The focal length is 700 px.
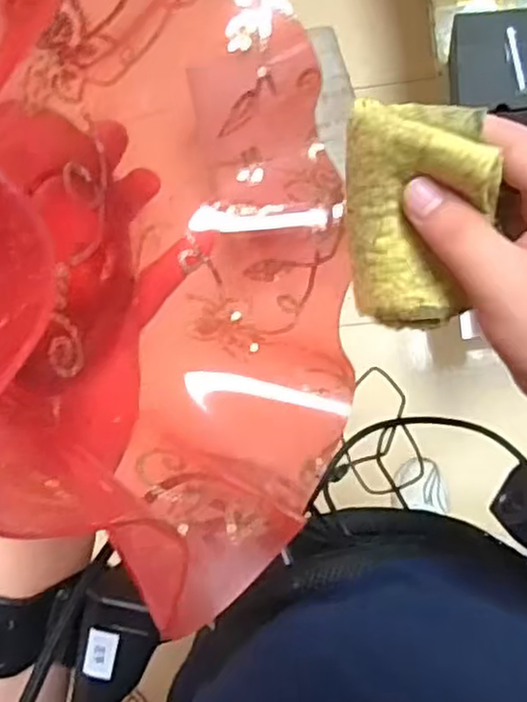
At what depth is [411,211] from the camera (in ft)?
0.915

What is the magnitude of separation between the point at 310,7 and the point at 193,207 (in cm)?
147.1

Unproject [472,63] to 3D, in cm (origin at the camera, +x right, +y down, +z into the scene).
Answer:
(27.7, -38.2, 90.7)

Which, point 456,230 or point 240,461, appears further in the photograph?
point 240,461

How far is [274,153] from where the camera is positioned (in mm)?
342

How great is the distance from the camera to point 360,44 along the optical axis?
156.1 centimetres

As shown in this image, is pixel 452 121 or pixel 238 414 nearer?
pixel 452 121

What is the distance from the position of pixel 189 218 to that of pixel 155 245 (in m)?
0.020

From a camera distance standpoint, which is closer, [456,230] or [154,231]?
[456,230]

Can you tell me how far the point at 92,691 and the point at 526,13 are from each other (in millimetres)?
930

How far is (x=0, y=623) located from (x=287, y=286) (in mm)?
193

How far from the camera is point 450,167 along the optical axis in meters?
0.259

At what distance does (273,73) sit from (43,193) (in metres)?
0.111

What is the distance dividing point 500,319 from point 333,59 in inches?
40.98

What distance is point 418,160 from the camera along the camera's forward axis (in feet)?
0.870

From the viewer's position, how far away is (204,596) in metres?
0.238

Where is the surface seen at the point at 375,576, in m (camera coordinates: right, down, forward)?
(0.068, 0.136, 0.428)

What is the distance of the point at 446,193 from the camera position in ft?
0.896

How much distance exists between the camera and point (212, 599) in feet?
0.781

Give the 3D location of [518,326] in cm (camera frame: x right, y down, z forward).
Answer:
(9.9, -1.0, 26.6)

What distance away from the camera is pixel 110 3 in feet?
0.790
